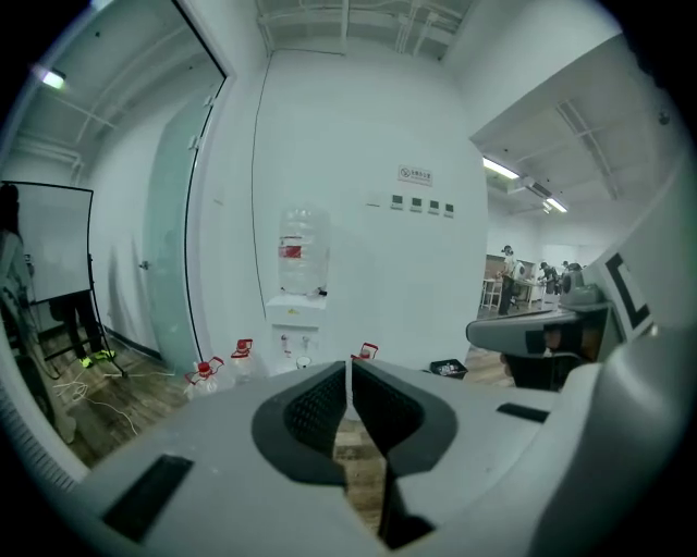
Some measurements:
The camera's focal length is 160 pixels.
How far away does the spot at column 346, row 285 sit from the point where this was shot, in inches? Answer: 41.3 inches
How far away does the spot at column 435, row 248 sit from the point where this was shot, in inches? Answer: 42.3 inches
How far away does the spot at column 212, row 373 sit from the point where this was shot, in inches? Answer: 25.7 inches
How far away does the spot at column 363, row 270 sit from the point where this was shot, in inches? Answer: 41.2 inches
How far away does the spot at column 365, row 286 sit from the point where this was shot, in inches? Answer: 41.8 inches
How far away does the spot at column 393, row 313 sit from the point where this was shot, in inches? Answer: 43.6 inches
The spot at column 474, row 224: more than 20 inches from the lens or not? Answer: Yes
